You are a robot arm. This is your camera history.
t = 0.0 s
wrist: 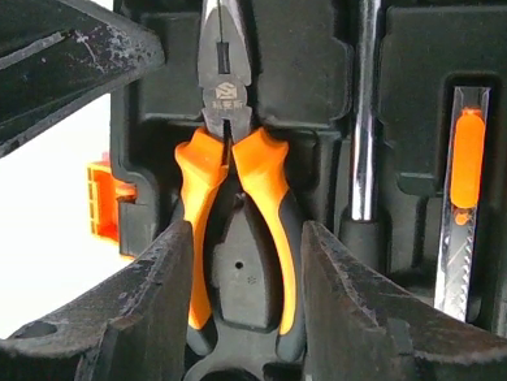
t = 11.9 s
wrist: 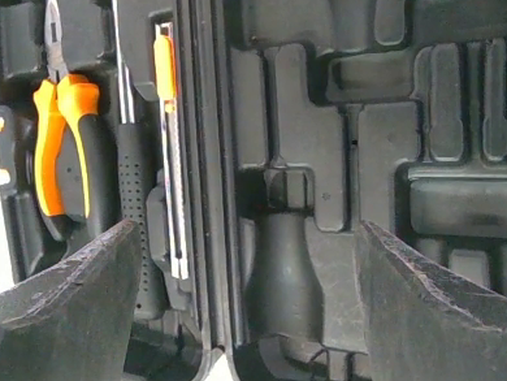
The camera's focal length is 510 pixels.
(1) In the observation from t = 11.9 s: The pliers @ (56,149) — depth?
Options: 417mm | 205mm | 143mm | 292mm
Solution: 292mm
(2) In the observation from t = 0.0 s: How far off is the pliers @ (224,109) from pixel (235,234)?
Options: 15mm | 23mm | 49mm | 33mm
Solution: 49mm
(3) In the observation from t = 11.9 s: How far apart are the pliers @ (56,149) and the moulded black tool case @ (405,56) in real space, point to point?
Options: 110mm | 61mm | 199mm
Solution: 199mm
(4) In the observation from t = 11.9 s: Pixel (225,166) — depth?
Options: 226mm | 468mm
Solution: 226mm
